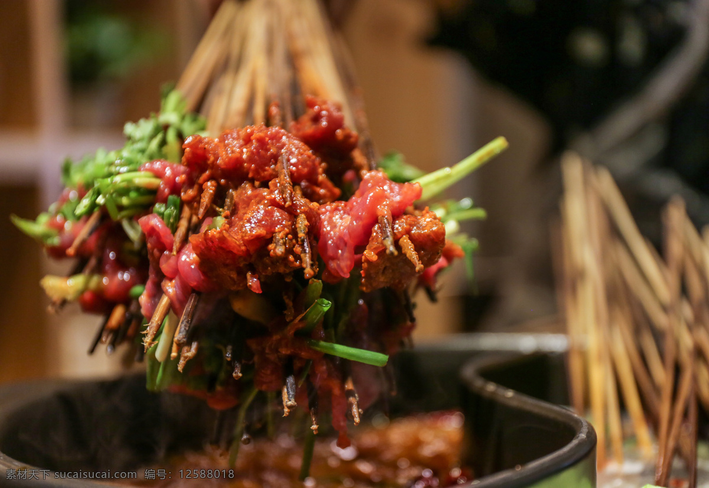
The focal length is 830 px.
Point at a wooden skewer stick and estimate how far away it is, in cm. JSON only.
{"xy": [585, 290], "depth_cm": 47.8}
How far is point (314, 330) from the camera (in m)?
0.295
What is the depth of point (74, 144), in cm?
64.9
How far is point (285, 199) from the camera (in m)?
0.287
